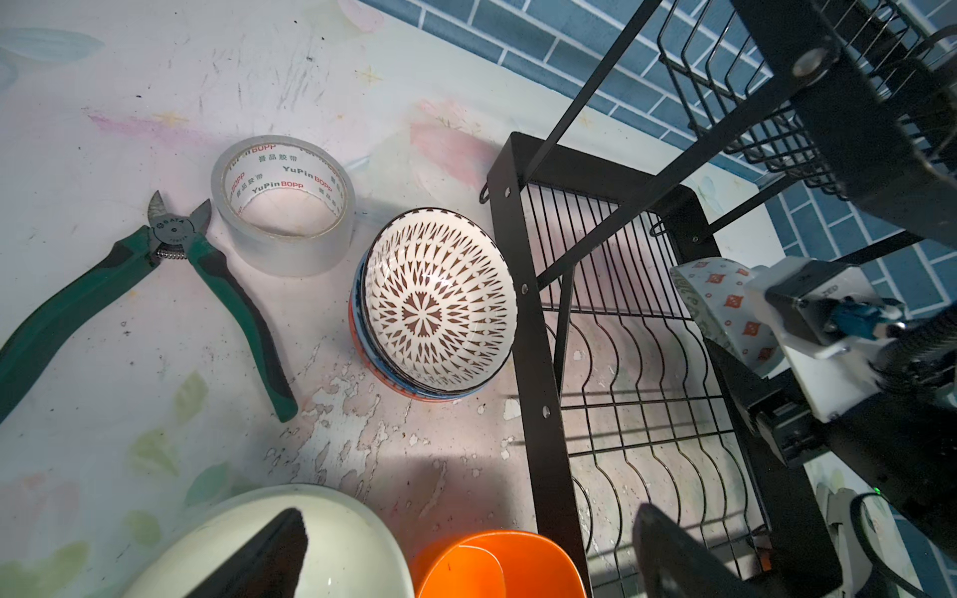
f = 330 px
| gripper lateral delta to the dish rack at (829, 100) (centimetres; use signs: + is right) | +13.5 |
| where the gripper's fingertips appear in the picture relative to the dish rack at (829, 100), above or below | below |
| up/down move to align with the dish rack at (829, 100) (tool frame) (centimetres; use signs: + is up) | +10.2 |
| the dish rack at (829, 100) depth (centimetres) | 12.3 |
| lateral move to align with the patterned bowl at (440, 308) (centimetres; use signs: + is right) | -1.7 |
